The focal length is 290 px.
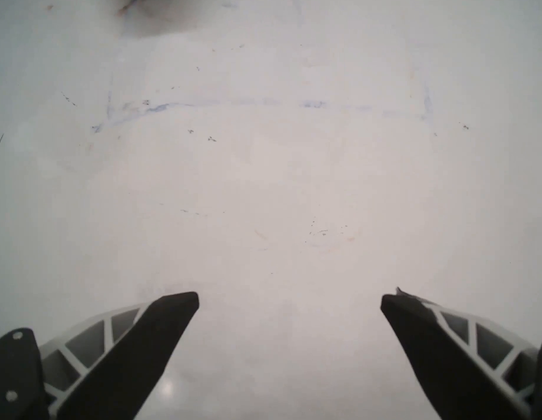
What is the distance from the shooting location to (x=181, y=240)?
0.222m

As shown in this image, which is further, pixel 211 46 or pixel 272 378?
pixel 272 378

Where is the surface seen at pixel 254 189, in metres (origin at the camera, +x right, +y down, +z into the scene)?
(-0.012, -0.015, 0.201)

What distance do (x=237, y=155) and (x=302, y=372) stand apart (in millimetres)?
230

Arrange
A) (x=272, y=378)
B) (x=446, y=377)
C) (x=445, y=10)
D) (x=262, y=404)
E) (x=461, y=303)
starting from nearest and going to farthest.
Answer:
(x=446, y=377)
(x=445, y=10)
(x=461, y=303)
(x=272, y=378)
(x=262, y=404)

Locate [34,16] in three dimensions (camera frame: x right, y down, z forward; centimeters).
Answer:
(-15.7, -12.8, 15.4)

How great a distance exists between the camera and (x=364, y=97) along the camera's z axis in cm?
17.1

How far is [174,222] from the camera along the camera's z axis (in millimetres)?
216

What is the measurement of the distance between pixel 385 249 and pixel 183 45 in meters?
0.197

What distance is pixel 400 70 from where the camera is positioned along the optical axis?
16.3 cm

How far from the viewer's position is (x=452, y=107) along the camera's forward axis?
16.9 cm

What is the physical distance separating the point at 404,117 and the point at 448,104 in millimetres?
30

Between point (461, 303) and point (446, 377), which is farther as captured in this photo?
point (461, 303)

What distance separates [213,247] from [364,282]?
0.127 meters

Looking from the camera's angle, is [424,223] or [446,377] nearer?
[446,377]

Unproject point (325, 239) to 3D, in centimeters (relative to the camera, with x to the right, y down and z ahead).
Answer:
(4.1, 2.2, 21.5)

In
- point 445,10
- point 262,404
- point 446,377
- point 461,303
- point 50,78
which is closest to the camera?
point 446,377

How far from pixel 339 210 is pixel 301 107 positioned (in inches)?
2.97

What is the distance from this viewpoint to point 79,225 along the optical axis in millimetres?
221

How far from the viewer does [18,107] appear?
18.2 cm

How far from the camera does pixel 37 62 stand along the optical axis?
0.169 meters

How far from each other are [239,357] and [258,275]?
0.105 meters

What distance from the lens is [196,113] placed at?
0.181m
